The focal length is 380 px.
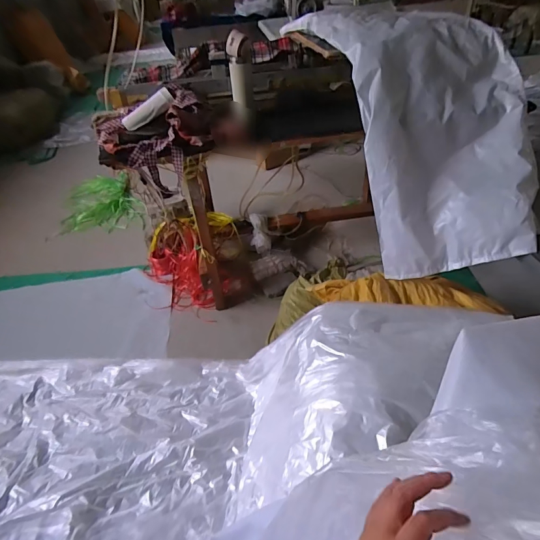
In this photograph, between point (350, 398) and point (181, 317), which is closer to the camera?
point (350, 398)

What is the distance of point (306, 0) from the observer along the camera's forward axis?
243.2cm

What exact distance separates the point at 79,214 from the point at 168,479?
180.2cm

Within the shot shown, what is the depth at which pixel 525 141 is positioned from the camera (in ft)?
3.658

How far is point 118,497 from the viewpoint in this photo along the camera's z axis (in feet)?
3.512

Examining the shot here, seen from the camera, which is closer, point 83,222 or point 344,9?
point 344,9

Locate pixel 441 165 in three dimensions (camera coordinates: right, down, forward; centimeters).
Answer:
(53.0, -32.1, 116.5)

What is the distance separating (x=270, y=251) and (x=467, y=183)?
3.072 ft

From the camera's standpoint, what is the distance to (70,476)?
1.123 metres

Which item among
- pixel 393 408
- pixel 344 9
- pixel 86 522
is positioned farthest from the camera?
pixel 344 9

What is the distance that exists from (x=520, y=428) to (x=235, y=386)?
1046mm

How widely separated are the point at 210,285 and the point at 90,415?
2.059ft

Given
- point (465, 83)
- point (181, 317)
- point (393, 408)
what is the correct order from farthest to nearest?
1. point (181, 317)
2. point (465, 83)
3. point (393, 408)

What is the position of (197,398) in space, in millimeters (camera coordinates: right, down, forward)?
(-250, 444, 1308)

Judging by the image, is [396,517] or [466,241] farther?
[466,241]

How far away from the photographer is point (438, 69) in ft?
3.735

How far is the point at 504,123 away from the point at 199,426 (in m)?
1.332

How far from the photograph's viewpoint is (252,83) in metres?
1.180

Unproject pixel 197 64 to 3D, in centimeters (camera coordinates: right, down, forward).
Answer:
(-27.8, -78.3, 144.0)

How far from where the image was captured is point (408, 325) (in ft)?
3.364

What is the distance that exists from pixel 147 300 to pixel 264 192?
0.783m

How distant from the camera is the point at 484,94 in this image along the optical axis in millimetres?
1160

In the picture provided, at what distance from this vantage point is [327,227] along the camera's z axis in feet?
6.759
